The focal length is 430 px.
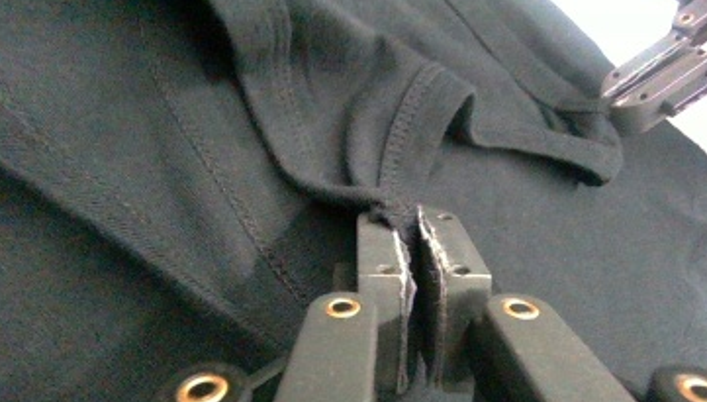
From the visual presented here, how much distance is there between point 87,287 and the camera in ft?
0.300

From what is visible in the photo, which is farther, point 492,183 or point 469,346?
point 492,183

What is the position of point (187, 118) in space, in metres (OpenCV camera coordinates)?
(-0.039, -0.019, 0.103)

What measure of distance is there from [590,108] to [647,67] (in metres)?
0.029

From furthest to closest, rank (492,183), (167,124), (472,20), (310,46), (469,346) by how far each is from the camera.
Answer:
(472,20) > (492,183) > (310,46) > (167,124) > (469,346)

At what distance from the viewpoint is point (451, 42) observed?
20.3cm

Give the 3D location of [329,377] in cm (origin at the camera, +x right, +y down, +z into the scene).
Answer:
(-0.3, 2.3, 5.5)

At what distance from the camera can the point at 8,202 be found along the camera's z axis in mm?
84

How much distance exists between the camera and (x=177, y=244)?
3.83 inches

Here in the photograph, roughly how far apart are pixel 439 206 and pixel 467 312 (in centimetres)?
8.5

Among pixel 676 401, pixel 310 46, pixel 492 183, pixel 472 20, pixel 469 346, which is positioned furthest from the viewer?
pixel 472 20

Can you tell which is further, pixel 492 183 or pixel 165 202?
pixel 492 183

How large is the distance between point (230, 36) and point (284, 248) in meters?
0.056

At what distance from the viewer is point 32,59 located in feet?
0.297

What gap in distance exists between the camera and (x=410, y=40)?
19.4 centimetres

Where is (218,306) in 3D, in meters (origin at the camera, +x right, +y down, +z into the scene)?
(-0.027, 0.022, 0.086)

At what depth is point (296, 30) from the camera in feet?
0.444

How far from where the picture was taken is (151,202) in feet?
0.360

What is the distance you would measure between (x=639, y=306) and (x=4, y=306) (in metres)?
0.220

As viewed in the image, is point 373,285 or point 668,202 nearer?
point 373,285

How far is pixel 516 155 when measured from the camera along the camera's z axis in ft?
0.620

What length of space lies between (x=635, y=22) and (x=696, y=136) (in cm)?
10.7

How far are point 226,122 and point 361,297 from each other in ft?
0.204
